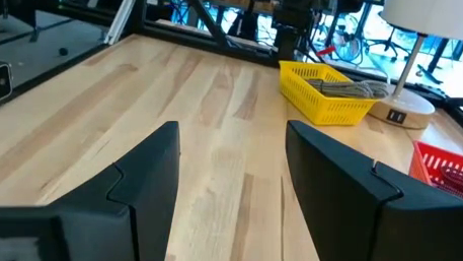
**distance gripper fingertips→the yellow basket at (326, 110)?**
442 mm

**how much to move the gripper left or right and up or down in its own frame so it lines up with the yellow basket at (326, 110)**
right by 174 mm, down by 165 mm

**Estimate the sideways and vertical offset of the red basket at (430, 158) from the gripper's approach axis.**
right by 262 mm, down by 172 mm

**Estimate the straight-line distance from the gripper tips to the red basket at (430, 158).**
400 mm

